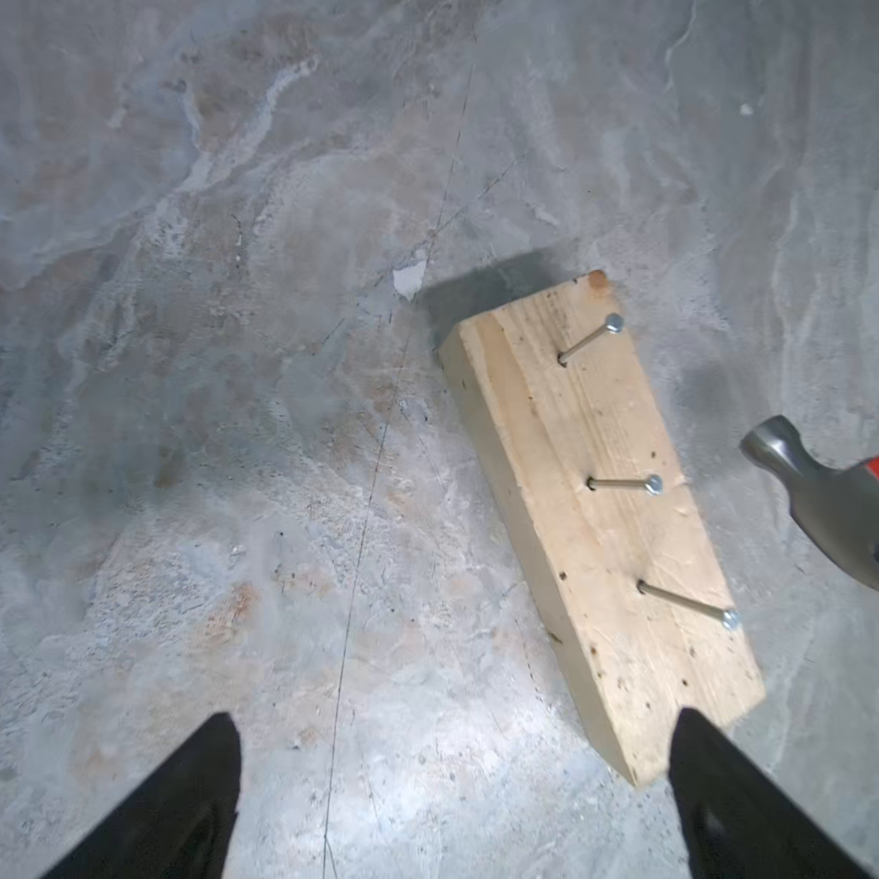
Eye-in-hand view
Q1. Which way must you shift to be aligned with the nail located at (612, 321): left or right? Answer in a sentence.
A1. To grasp the nail located at (612, 321), the jaws have to slide right.

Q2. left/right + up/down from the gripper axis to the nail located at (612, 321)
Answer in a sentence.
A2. The alignment correction needed for the nail located at (612, 321) in gripper coordinates is 6.5 cm to the right and 4.0 cm up.

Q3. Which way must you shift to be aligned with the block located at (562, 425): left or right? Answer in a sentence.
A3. To grasp the block located at (562, 425), the jaws have to slide right.

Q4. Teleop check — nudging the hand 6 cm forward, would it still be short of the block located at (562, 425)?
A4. yes

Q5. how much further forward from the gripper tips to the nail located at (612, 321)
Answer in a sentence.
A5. Counting only the direction the gripper points, the nail located at (612, 321) is ahead of the jaw tips by 14.0 cm.

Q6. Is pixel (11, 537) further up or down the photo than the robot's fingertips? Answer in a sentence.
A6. Pixel (11, 537) is further up in the photo.

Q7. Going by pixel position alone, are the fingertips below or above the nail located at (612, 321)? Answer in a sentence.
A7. The fingertips appear below the nail located at (612, 321) in the picture.

